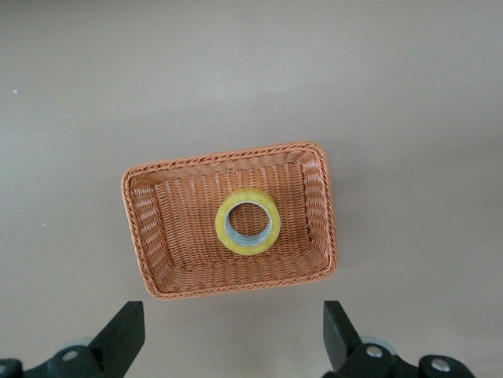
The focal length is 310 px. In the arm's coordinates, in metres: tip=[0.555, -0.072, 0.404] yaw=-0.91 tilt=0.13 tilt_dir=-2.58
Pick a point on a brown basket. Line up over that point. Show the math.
Brown basket: at (174, 197)
Going straight down, the gripper lands at: (250, 179)
Error right in the picture ≈ -0.143 m
Error up in the picture ≈ -0.029 m
Picture right, in the arm's axes = (cos(yaw), sin(yaw)) = (cos(-0.91), sin(-0.91)) = (0.614, -0.790)
Picture up, in the arm's axes = (-sin(yaw), cos(yaw)) = (0.790, 0.614)
Move = error right × picture right + error up × picture up = -0.143 × (0.614, -0.790) + (-0.029) × (0.790, 0.614) = (-0.111, 0.095) m
New position = tip + move = (0.555, -0.072) + (-0.111, 0.095) = (0.444, 0.023) m
Distance to move = √((-0.111)² + 0.095²) = 0.146 m
Lined up to begin with (within 0.02 m)? 0.146 ≥ 0.02, so no
